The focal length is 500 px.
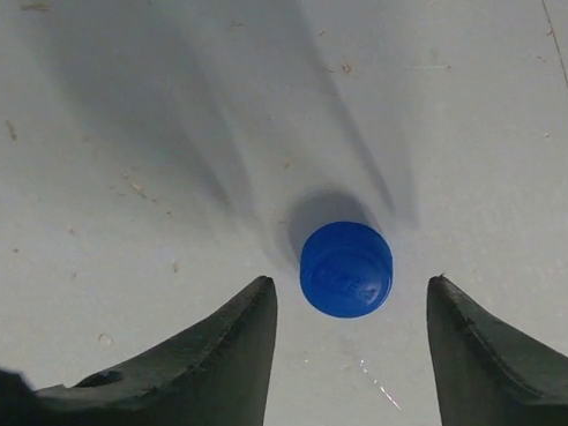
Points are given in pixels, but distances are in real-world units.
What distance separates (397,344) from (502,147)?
0.08 metres

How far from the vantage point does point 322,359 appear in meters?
0.18

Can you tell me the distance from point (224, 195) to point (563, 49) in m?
0.11

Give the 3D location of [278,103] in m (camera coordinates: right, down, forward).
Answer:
(-0.001, -0.031, 0.145)

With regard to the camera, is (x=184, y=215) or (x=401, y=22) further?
(x=184, y=215)

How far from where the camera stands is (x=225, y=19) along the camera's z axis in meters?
0.14

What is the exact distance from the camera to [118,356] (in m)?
0.19

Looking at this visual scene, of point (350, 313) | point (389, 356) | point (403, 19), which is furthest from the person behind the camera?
point (389, 356)

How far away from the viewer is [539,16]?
12.5 centimetres

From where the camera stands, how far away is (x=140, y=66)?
0.481 feet

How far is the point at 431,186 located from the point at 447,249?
0.92 inches

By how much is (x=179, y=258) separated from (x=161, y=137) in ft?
0.14

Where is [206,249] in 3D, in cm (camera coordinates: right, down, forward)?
(-2.5, 1.2, 16.9)

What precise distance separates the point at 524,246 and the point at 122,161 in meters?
0.13

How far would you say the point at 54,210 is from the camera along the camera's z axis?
0.559 feet

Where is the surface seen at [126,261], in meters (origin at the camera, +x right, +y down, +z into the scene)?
(-0.052, 0.016, 0.175)

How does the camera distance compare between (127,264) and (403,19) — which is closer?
(403,19)

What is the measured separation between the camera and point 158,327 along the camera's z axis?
186mm

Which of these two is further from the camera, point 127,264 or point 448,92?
point 127,264

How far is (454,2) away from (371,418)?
0.502 ft

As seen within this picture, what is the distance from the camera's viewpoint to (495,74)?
133mm

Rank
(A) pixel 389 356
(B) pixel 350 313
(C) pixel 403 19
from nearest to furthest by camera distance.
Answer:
(C) pixel 403 19 → (B) pixel 350 313 → (A) pixel 389 356

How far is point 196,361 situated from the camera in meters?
0.09
